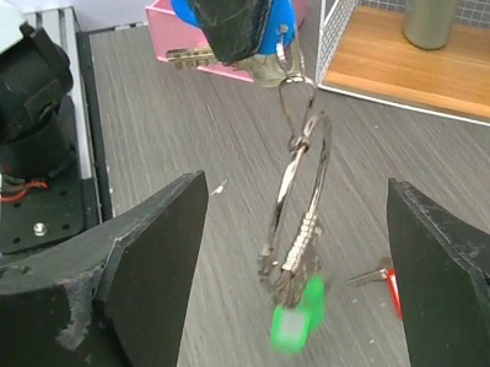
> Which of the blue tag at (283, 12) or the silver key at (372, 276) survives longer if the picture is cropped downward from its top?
the silver key
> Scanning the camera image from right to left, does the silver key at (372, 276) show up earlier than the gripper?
yes
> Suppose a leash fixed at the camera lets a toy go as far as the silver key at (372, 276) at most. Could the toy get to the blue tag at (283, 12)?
yes
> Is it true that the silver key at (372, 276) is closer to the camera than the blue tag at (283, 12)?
no
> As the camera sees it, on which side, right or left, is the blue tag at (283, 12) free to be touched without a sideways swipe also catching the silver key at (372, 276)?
left
